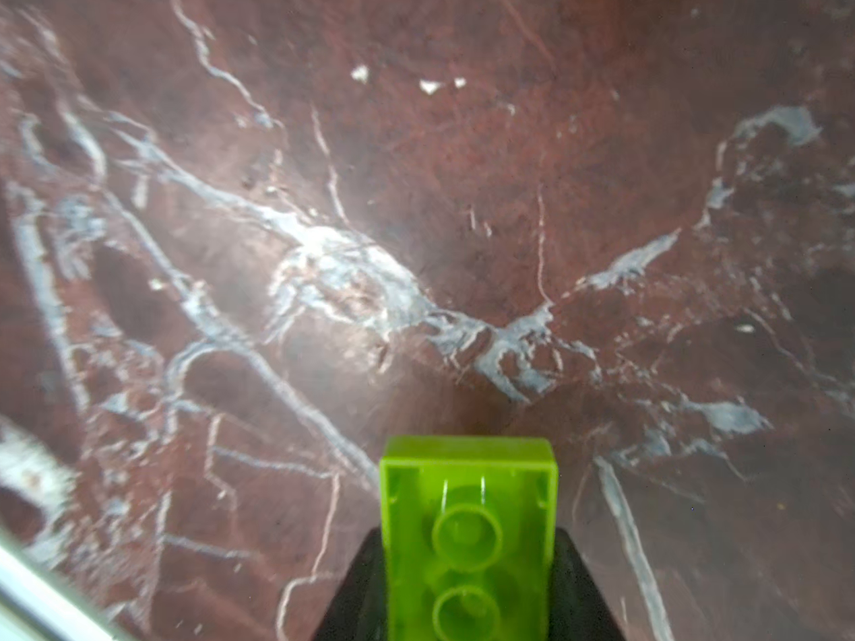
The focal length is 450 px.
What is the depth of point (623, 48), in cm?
9.5
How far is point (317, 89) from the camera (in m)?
0.100
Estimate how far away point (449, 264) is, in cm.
10.7
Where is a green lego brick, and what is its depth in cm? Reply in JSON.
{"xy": [468, 491], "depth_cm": 8.2}
